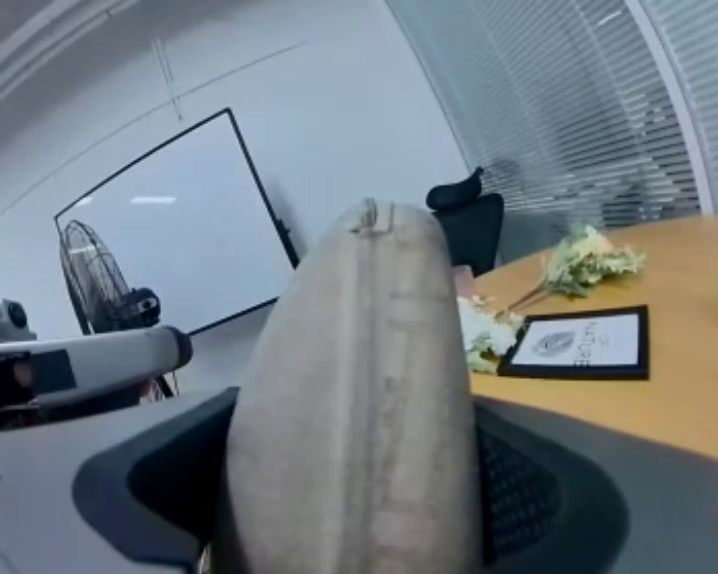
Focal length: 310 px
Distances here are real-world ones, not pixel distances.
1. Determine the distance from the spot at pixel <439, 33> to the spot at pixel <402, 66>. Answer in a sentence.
They're about 1.2 feet apart.
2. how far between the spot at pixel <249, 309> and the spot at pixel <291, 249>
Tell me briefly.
Estimated: 1.1 feet.
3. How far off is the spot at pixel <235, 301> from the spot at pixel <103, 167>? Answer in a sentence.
It comes to 4.2 feet.
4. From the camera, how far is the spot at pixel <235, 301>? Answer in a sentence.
The spot at pixel <235, 301> sits about 4.4 feet away.
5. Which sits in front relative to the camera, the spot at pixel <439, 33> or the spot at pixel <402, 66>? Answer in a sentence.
It's the spot at pixel <439, 33>.
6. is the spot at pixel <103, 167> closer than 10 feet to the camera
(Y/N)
Y.
